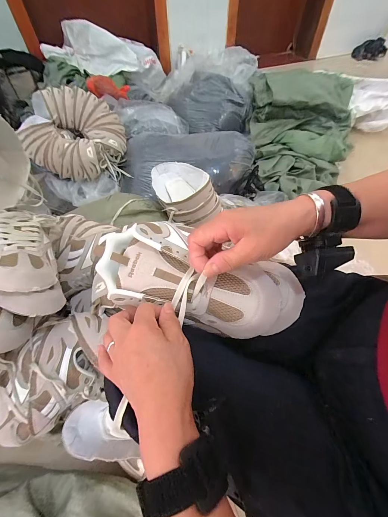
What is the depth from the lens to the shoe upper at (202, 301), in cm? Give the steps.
Edges: (99, 259), (302, 309)
Physical size across the view ≈ 27.5 cm
Size in the image = √((302 − 99)² + (309 − 259)²) = 209 px
Focal length ≈ 240 px
Depth = focal length × physical size ÷ size in the image = 240 × 27.5 ÷ 209 = 31.6 cm
